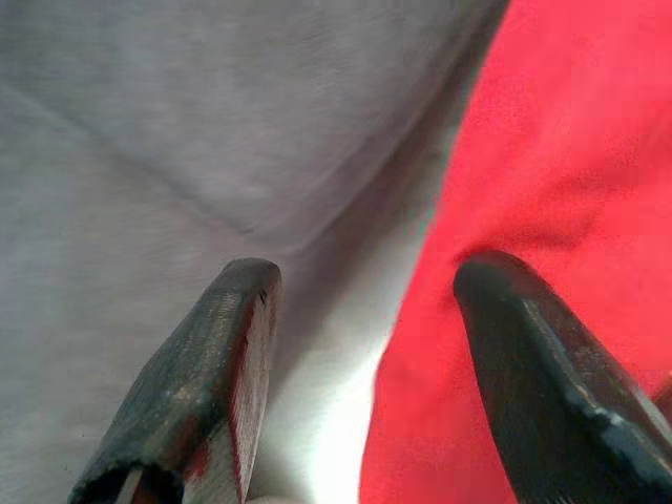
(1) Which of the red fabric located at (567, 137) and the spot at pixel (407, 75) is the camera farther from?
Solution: The spot at pixel (407, 75).
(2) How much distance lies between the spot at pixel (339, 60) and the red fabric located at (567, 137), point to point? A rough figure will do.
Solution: 28 cm.
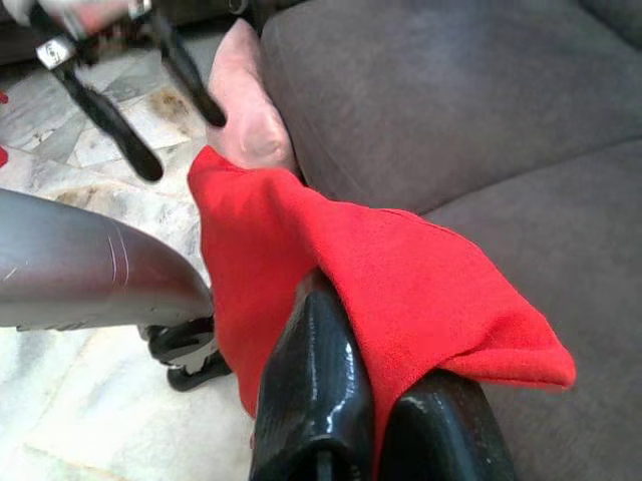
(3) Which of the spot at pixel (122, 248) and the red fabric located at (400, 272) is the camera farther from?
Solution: The spot at pixel (122, 248).
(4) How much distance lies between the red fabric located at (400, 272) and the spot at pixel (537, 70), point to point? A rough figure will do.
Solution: 61 cm.
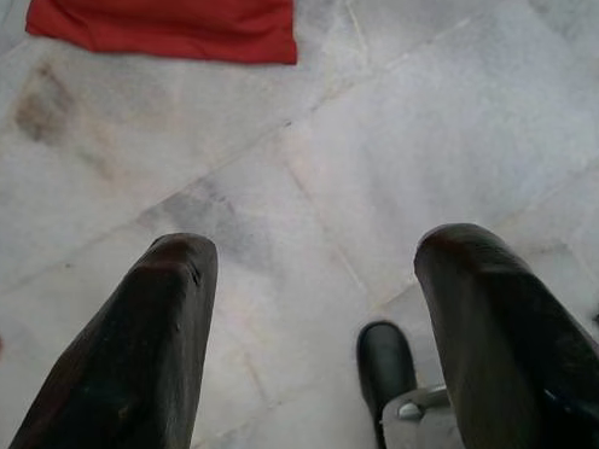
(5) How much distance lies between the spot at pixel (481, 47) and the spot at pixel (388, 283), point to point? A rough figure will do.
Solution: 33 cm.
